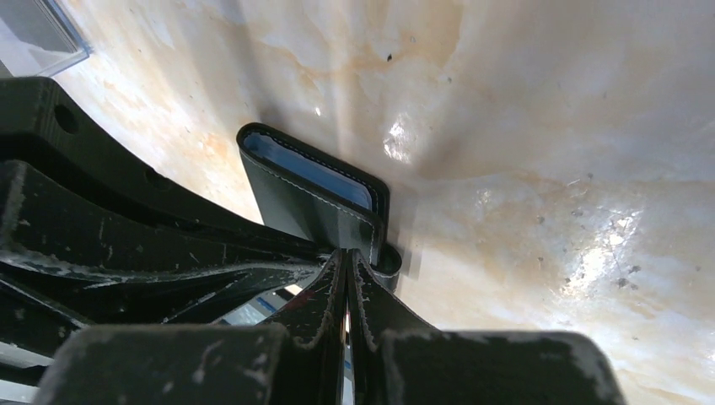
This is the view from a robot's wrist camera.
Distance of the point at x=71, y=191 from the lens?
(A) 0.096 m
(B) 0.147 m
A
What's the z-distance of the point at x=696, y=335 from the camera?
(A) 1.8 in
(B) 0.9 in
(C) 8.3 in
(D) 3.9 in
D
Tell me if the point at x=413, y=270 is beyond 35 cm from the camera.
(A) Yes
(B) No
B
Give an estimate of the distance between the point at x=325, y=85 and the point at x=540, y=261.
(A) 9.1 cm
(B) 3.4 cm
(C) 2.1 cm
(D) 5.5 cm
A
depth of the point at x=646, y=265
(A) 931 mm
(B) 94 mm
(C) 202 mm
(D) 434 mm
B
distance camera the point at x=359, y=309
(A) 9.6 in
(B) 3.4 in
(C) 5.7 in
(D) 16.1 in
B
